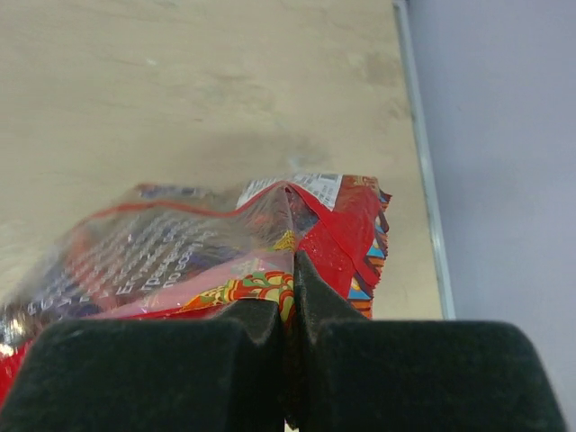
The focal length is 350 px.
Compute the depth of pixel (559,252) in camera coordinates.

It's 31.6 centimetres away.

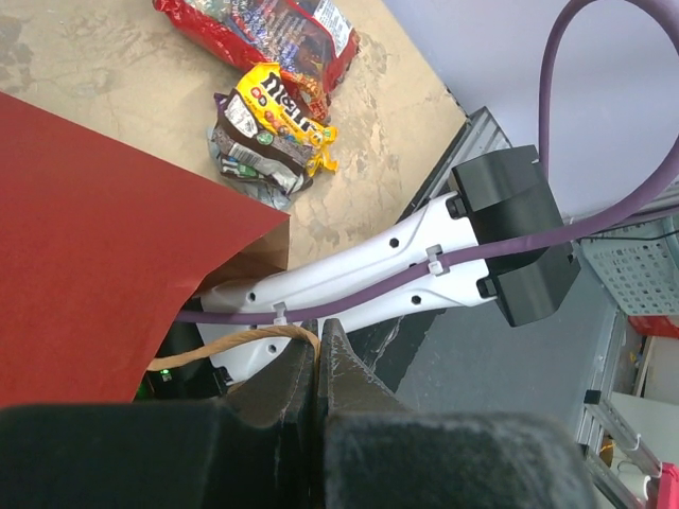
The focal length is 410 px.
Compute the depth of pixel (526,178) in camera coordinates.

It's 23.6 centimetres away.

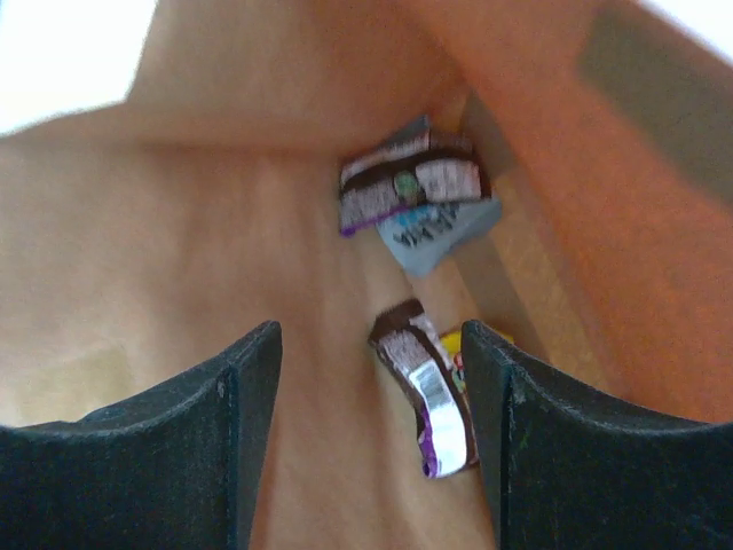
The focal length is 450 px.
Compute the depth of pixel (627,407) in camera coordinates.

It's 7.8 centimetres away.

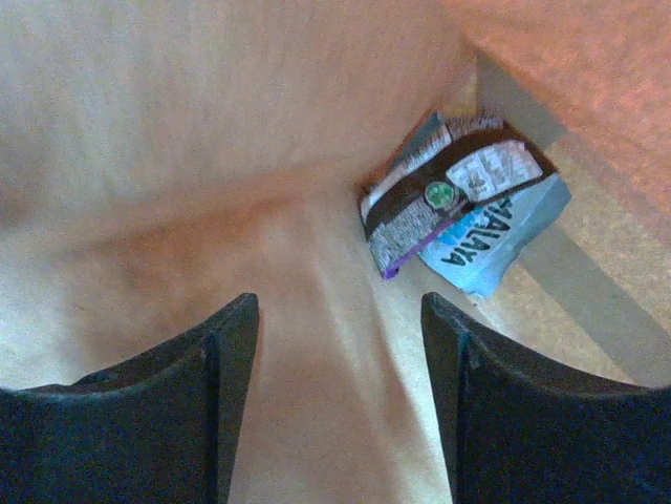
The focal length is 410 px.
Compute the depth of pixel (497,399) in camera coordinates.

It's 7.9 centimetres away.

